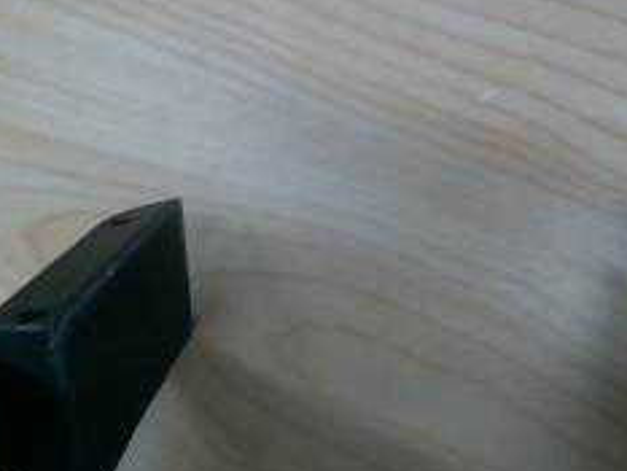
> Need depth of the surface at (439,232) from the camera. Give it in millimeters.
107 millimeters
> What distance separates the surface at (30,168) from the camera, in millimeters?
119 millimeters
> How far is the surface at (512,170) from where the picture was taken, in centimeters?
11.0 centimeters
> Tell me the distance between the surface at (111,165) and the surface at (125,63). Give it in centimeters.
2.5 centimeters
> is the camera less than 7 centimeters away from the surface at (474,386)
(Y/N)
N
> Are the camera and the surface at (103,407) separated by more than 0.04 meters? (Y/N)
Y
